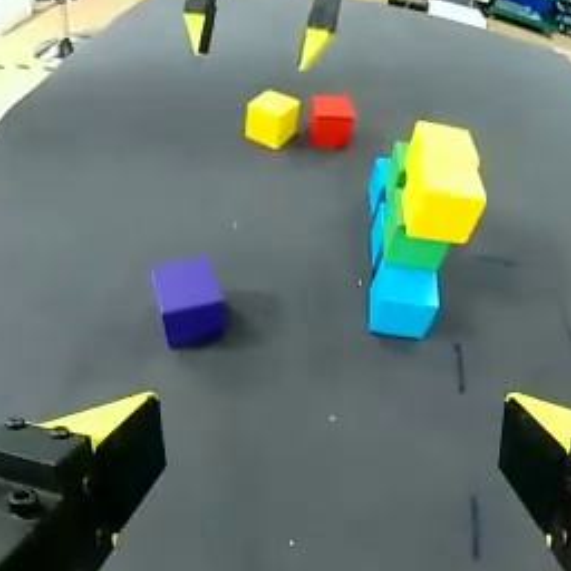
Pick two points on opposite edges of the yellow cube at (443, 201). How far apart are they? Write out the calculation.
Actual size: about 3.6 cm
Edges: (438, 239), (449, 162)
Size in the image = sqrt((449 - 438)^2 + (239 - 162)^2) = 78 px
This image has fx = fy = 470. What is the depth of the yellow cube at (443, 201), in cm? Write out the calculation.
Depth = focal length * actual size / size in the image = 470 * 3.6 / 78 = 21.7 cm
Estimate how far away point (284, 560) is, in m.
0.158
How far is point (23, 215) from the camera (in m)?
0.259
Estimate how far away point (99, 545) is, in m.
0.062
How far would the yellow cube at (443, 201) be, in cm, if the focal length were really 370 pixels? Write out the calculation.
Depth = focal length * actual size / size in the image = 370 * 3.6 / 78 = 17.1 cm
